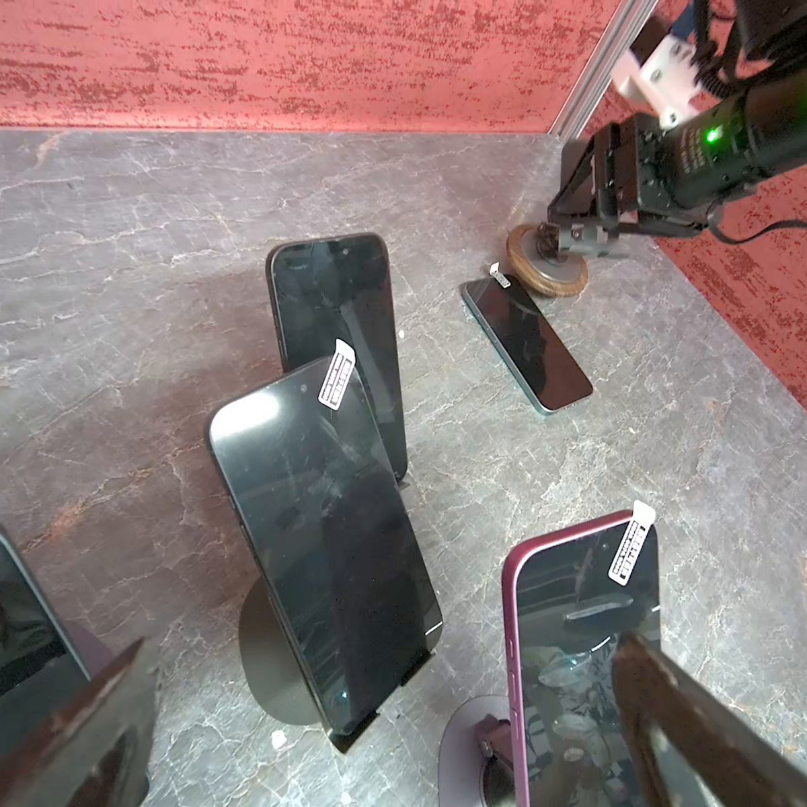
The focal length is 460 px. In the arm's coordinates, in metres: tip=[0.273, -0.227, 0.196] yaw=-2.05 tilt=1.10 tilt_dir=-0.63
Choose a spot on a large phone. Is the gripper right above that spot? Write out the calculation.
Large phone: pixel (296, 444)
Spot straight below the gripper: (285, 714)
Gap right in the picture ≈ -0.019 m, after correcting for the viewing angle (in raw pixels, the point is right of the landing spot)
Gap up in the picture ≈ 0.082 m
Picture right, in the arm's axes = (cos(yaw), sin(yaw)) = (cos(-2.05), sin(-2.05)) = (-0.461, -0.887)
Picture up, in the arm's axes = (-sin(yaw), cos(yaw)) = (0.887, -0.461)
Move = gap right · picture right + gap up · picture up = -0.019 · (-0.461, -0.887) + 0.082 · (0.887, -0.461) = (0.081, -0.021) m
Target = tip + move = (0.273, -0.227) + (0.081, -0.021) = (0.354, -0.248) m
Length of the move = √(0.081² + (-0.021)²) = 0.084 m
Lined up (within 0.02 m)? 0.084 ≥ 0.02, so no
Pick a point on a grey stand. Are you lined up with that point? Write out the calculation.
Grey stand: pixel (274, 674)
Spot straight below the gripper: (285, 714)
Gap right in the picture ≈ -0.008 m
Gap up in the picture ≈ 0.017 m
Picture right, in the arm's axes = (cos(yaw), sin(yaw)) = (cos(-2.05), sin(-2.05)) = (-0.461, -0.887)
Picture up, in the arm's axes = (-sin(yaw), cos(yaw)) = (0.887, -0.461)
Move = gap right · picture right + gap up · picture up = -0.008 · (-0.461, -0.887) + 0.017 · (0.887, -0.461) = (0.019, -0.001) m
Target = tip + move = (0.273, -0.227) + (0.019, -0.001) = (0.292, -0.228) m
Length of the move = √(0.019² + (-0.001)²) = 0.019 m
Lined up (within 0.02 m)? 0.019 < 0.02, so yes
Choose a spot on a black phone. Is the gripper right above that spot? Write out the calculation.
Black phone: pixel (543, 365)
Spot straight below the gripper: (285, 714)
Gap right in the picture ≈ 0.206 m
Gap up in the picture ≈ 0.257 m
Picture right, in the arm's axes = (cos(yaw), sin(yaw)) = (cos(-2.05), sin(-2.05)) = (-0.461, -0.887)
Picture up, in the arm's axes = (-sin(yaw), cos(yaw)) = (0.887, -0.461)
Move = gap right · picture right + gap up · picture up = 0.206 · (-0.461, -0.887) + 0.257 · (0.887, -0.461) = (0.133, -0.301) m
Target = tip + move = (0.273, -0.227) + (0.133, -0.301) = (0.406, -0.528) m
Length of the move = √(0.133² + (-0.301)²) = 0.329 m
Lined up (within 0.02 m)? 0.329 ≥ 0.02, so no
